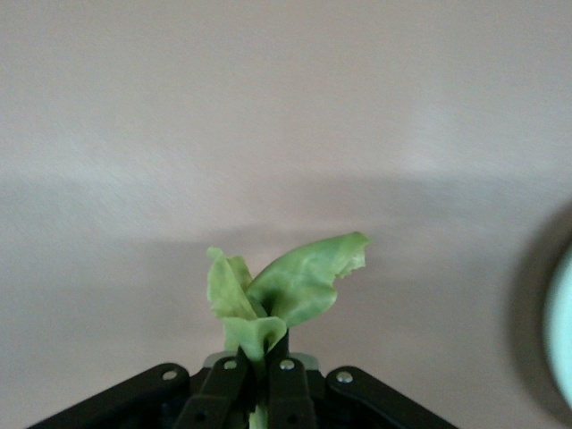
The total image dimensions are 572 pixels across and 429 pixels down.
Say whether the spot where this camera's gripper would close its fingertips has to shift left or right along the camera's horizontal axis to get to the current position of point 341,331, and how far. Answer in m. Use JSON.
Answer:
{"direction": "right", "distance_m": 0.048}

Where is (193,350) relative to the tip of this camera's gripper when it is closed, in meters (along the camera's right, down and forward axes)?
(-0.056, 0.030, 0.077)

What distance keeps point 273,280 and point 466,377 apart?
0.642 ft

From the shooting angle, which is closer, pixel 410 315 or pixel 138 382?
pixel 138 382

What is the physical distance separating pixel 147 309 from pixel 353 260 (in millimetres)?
162

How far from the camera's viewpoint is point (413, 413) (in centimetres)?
9.5

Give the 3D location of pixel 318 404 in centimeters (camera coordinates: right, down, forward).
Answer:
(0.9, 5.8, 10.8)

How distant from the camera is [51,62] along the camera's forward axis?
8.75 inches

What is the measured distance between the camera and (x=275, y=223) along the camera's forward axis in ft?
0.778

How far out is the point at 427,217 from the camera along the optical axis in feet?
0.792

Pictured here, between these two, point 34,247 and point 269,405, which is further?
point 34,247

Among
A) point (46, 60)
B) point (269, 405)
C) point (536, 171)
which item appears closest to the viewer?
point (269, 405)

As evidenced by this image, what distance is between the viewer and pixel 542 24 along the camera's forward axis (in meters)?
0.234

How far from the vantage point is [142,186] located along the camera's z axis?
231mm

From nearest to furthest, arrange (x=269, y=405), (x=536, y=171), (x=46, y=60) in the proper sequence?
(x=269, y=405) < (x=46, y=60) < (x=536, y=171)

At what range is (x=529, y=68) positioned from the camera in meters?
0.236

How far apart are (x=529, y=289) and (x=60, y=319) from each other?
33.2 cm

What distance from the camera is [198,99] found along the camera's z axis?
0.228 metres

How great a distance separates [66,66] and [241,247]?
0.164 meters

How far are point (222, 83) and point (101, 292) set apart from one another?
163 millimetres

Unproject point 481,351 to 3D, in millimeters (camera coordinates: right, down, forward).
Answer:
(141, 98, 251)

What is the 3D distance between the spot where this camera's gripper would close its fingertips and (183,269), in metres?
0.098

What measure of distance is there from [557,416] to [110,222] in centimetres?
35.3

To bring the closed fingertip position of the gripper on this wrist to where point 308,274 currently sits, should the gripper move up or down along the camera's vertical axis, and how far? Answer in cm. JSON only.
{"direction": "up", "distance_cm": 3.9}

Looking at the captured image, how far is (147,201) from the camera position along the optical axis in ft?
0.759

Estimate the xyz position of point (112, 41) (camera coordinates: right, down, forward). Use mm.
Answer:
(-115, -115, 223)

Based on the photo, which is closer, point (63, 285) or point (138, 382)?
point (138, 382)
